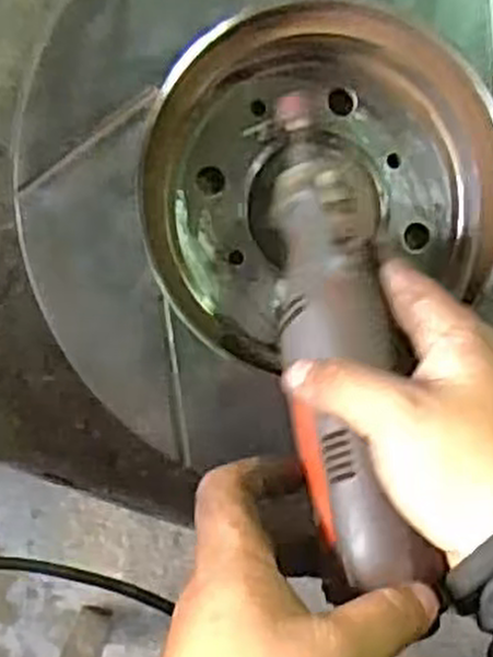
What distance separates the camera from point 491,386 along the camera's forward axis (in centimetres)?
29.1

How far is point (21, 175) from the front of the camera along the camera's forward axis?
14.47 inches

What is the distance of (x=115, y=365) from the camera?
376 mm

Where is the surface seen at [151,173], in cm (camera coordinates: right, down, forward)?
(-4.0, -6.5, 38.8)

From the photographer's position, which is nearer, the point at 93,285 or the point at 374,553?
the point at 374,553

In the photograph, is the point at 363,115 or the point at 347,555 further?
the point at 363,115

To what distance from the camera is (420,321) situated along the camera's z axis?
0.324 m

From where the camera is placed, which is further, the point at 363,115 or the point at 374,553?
the point at 363,115

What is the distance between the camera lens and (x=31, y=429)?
41.6 cm

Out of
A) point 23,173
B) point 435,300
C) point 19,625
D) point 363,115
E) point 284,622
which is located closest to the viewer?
point 284,622

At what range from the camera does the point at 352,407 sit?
0.979 feet

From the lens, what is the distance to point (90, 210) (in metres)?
0.373

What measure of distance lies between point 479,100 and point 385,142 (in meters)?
0.049

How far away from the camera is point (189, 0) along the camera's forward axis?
37.6 cm

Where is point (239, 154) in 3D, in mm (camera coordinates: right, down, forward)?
(-3, -79, 422)

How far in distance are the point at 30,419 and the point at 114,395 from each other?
6.1 cm

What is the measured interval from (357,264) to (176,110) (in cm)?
10.5

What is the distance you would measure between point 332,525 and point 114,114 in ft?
0.622

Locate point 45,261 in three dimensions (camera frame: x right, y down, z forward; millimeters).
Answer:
(-82, -26, 371)

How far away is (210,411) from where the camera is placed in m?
0.375

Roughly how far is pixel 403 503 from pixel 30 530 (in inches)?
16.52

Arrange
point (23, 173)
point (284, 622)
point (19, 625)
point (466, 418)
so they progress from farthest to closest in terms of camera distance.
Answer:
1. point (19, 625)
2. point (23, 173)
3. point (466, 418)
4. point (284, 622)
